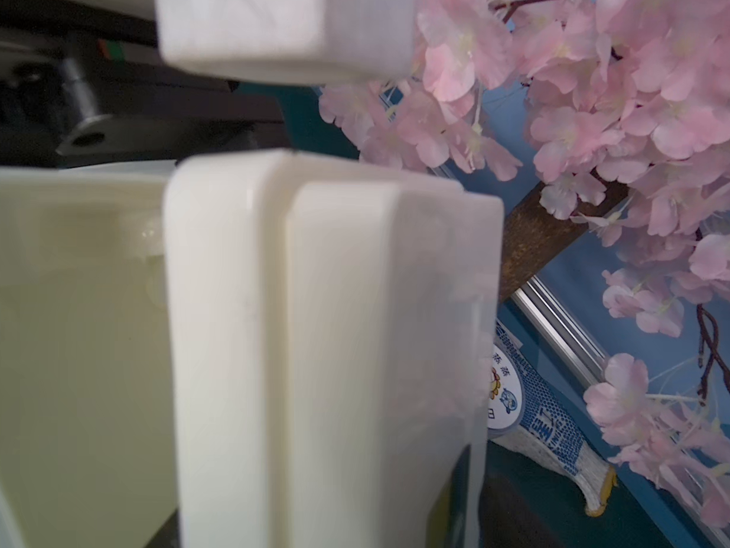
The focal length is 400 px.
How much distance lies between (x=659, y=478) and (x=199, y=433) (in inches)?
12.03

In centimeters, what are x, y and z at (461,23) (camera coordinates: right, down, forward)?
(4.0, -9.7, 17.1)

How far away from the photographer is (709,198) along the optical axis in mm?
228

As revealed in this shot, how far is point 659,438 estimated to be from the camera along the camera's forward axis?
0.256 meters

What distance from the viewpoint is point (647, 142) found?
219 millimetres

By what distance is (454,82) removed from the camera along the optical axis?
17.6 cm

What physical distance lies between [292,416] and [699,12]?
0.221 metres

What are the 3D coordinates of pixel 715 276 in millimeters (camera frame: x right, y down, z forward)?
(196, 2, 236)

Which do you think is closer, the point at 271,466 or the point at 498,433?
the point at 271,466

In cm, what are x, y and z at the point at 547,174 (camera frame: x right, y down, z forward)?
(10.7, -5.5, 24.3)

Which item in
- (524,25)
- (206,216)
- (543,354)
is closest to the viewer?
(206,216)

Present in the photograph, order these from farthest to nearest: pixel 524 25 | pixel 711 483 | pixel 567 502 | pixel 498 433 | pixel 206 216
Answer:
pixel 567 502
pixel 498 433
pixel 711 483
pixel 524 25
pixel 206 216

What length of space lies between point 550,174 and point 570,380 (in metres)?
0.334

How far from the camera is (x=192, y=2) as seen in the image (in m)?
0.051

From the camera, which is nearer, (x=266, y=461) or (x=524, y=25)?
(x=266, y=461)

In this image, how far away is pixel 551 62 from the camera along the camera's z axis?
8.10 inches

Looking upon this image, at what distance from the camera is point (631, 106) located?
0.203 metres

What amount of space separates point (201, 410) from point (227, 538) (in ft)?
0.069

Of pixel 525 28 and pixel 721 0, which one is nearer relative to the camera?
pixel 721 0

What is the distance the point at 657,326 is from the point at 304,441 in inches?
12.98

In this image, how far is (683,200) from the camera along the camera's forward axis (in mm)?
234

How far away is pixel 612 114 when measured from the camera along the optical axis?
0.212 m
